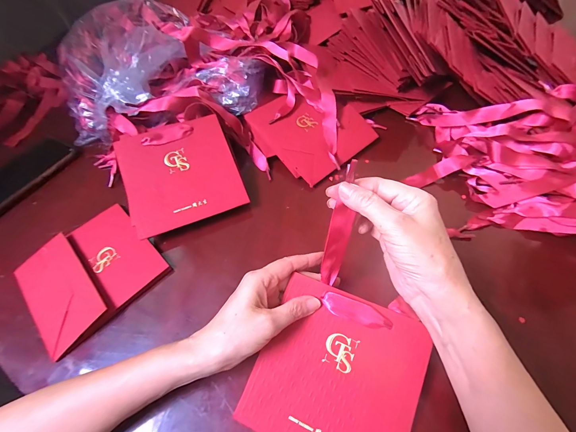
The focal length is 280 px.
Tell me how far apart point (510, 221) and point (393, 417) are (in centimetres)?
26.4

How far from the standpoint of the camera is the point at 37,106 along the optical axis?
554mm

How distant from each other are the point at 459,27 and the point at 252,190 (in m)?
0.433

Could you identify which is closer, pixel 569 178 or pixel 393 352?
pixel 393 352

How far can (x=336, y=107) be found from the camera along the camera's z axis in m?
0.408

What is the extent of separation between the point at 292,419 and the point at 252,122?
0.384 meters

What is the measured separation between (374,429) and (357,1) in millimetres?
584

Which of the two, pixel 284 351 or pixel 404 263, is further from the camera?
pixel 284 351

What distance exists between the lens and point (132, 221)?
13.79 inches

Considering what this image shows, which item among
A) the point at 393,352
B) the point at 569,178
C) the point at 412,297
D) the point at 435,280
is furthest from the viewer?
the point at 569,178

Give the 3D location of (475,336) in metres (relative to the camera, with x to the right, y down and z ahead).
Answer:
(0.127, 0.082, 0.187)

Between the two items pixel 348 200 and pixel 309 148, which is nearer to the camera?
pixel 348 200

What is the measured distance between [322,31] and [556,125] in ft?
1.264

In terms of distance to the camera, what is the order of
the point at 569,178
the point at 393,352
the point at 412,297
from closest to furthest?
the point at 412,297 < the point at 393,352 < the point at 569,178

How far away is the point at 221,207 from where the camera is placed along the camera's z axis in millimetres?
360

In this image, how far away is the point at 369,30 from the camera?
44.0cm

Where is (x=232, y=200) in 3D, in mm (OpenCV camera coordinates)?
(-73, -21, 363)

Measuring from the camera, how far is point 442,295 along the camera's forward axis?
0.631 feet

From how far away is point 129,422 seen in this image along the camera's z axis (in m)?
0.245

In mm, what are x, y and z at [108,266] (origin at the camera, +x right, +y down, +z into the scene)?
(-217, 61, 334)

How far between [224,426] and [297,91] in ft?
1.446

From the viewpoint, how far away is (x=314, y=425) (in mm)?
237

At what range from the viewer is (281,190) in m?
0.396
